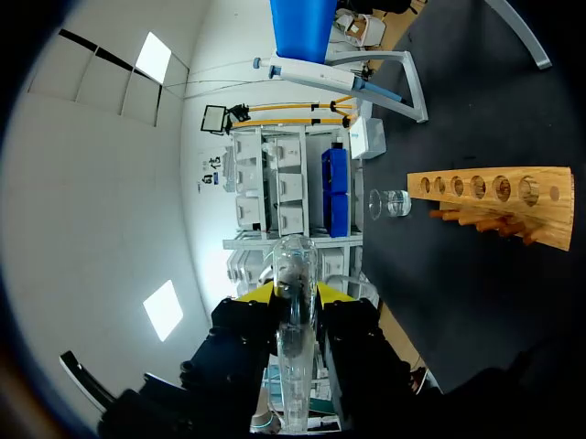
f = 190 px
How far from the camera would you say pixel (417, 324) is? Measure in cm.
Maybe 30.8 centimetres.
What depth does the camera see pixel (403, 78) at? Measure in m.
Around 0.300 metres.
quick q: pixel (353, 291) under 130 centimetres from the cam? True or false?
False.
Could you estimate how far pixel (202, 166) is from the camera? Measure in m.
It's roughly 2.312 metres from the lens.
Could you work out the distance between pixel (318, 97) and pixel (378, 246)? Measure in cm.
It comes to 222.9 centimetres.
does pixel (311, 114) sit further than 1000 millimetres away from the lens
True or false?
True.
